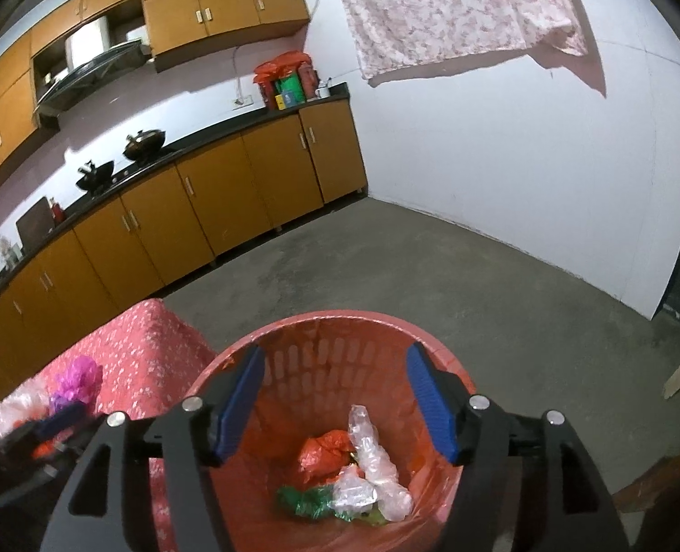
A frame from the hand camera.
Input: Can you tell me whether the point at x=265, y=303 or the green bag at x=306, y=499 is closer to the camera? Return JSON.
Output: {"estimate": "green bag at x=306, y=499"}
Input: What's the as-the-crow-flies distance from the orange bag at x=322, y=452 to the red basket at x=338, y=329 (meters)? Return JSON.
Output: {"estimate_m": 0.179}
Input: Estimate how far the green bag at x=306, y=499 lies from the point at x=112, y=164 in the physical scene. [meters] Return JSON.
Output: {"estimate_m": 1.959}
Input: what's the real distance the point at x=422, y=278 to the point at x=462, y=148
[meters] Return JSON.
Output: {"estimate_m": 0.629}
